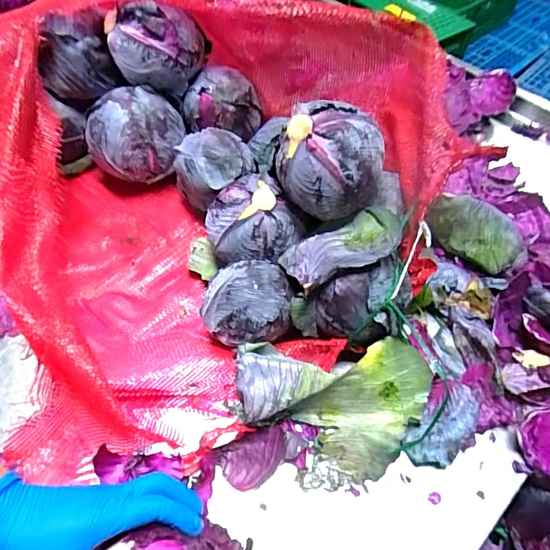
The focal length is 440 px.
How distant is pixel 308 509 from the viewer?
0.487 meters

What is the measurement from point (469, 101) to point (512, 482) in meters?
0.656

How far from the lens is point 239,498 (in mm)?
484

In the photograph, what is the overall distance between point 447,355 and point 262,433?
0.259 metres

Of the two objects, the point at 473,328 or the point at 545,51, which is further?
the point at 545,51

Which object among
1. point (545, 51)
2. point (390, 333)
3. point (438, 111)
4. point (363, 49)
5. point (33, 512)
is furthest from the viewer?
point (545, 51)

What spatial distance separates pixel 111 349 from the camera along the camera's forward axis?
55.7 cm

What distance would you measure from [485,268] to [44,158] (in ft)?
2.054

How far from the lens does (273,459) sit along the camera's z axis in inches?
19.67

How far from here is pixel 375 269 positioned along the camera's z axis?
49.6 centimetres

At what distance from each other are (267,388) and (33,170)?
42.4 cm

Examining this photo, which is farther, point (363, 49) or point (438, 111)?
point (363, 49)

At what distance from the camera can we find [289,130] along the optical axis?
0.511 m

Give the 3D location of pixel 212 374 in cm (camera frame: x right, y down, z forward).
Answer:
(-7.5, 12.0, 52.5)

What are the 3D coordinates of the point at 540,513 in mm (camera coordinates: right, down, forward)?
(384, 345, 632)

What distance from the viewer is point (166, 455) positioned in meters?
0.483

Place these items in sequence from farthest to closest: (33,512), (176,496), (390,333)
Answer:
(390,333) > (176,496) > (33,512)

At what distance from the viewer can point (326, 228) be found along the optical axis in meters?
0.565

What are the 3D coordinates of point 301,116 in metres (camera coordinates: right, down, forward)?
(0.030, -0.181, 0.499)

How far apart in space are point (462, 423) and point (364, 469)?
0.128 meters

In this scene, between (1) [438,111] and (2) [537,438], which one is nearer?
(2) [537,438]

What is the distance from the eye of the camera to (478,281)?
590 mm
